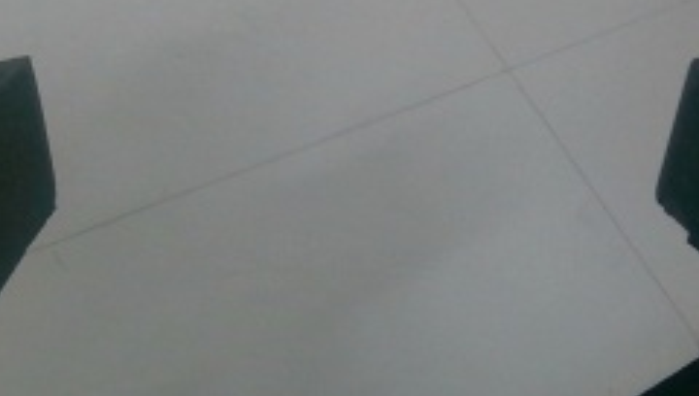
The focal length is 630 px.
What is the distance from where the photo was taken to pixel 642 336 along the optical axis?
19.8 centimetres

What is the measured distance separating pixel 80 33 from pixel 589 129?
0.583 ft

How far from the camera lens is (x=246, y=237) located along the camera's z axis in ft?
0.61

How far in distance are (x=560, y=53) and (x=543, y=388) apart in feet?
0.40

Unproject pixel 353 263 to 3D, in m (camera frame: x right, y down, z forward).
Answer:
(0.001, 0.019, 0.189)

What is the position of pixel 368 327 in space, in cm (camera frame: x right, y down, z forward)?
(0.5, 3.6, 18.3)

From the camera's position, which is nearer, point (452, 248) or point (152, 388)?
point (152, 388)

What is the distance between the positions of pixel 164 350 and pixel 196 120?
0.232ft

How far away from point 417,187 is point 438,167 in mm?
11

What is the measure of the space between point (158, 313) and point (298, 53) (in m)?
0.10

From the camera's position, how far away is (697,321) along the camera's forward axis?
0.670ft

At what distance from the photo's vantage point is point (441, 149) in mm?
210

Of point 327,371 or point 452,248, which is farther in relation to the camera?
point 452,248

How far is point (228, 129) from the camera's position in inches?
7.79

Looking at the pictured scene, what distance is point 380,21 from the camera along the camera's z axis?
0.23m

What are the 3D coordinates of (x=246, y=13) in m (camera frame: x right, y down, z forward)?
(-0.037, -0.065, 0.217)

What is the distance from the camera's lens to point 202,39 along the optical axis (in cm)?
20.9

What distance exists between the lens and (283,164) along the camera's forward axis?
197mm

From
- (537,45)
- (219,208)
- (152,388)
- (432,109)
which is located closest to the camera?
(152,388)

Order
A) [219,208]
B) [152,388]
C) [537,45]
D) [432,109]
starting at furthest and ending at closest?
[537,45]
[432,109]
[219,208]
[152,388]

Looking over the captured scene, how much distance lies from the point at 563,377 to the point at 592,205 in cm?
5.8

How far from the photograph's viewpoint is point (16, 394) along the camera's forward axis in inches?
6.20

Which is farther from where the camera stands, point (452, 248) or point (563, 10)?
point (563, 10)
